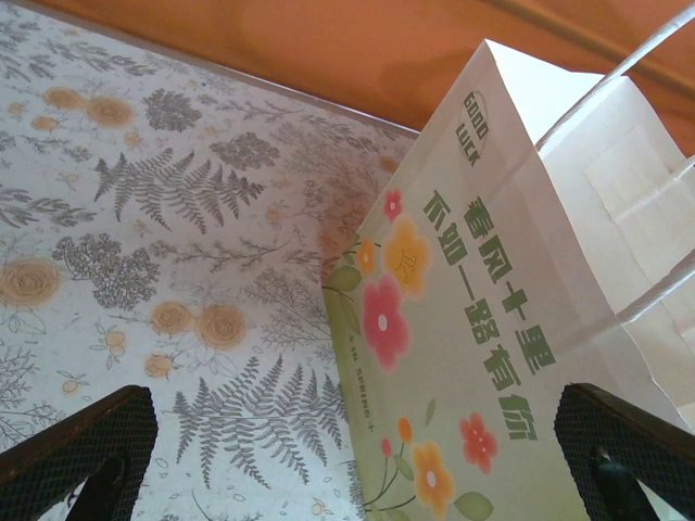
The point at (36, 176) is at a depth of 35.9 centimeters.
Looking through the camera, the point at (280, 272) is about 40.3 centimeters away.
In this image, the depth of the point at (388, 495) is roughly 29.9 centimeters.
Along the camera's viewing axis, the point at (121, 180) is 38.8 centimeters out.
